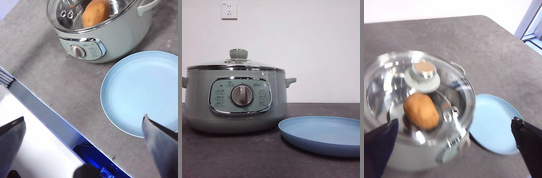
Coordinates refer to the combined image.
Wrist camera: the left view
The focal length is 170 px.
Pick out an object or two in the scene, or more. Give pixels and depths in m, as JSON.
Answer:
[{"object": "potato", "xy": [95, 13], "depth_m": 0.406}, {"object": "plate", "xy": [151, 89], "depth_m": 0.376}]

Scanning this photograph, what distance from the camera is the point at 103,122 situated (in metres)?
0.388

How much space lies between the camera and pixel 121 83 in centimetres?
40.9

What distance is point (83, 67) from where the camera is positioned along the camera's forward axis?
0.480 m

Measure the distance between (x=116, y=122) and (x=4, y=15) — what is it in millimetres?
1432

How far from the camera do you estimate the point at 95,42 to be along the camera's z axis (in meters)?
0.359

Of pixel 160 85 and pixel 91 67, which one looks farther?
pixel 91 67

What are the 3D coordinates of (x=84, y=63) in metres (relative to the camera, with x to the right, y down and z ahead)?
(-0.014, -0.074, 0.485)

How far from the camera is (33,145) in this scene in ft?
1.412

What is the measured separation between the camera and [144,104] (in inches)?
14.51

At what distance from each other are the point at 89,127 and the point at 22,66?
1.119ft

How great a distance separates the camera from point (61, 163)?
1.262 feet

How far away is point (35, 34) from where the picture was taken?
633mm

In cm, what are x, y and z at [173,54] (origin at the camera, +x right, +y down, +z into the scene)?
(19.6, -8.1, 39.6)

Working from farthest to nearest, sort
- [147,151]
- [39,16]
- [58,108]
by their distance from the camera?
1. [39,16]
2. [58,108]
3. [147,151]

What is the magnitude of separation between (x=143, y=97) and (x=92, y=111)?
4.86 inches

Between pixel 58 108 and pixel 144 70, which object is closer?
pixel 144 70

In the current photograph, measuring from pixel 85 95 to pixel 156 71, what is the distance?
0.589 ft
